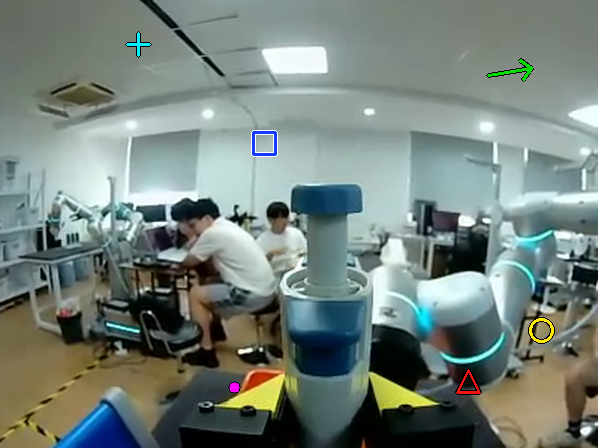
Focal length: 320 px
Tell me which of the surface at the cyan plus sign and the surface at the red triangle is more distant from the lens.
surface at the cyan plus sign

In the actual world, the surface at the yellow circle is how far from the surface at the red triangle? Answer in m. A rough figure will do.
3.4

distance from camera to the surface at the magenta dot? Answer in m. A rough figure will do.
0.7

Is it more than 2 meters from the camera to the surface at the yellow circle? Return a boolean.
true

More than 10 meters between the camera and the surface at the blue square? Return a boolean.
false

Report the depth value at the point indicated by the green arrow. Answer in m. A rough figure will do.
2.1

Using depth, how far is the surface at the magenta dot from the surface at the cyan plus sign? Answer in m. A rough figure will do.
2.9

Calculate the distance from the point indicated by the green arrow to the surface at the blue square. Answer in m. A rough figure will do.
4.3

